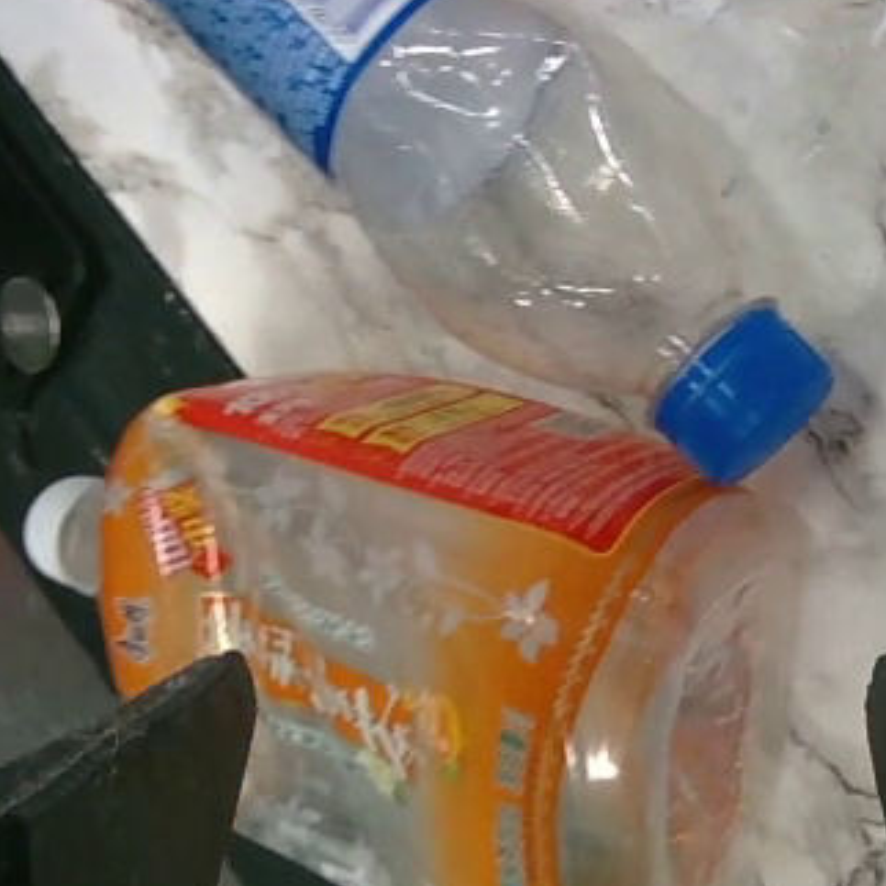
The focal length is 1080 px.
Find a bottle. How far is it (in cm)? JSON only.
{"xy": [499, 144], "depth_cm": 18.7}
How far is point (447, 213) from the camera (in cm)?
19.1
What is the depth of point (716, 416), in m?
0.186
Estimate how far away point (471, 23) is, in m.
0.190
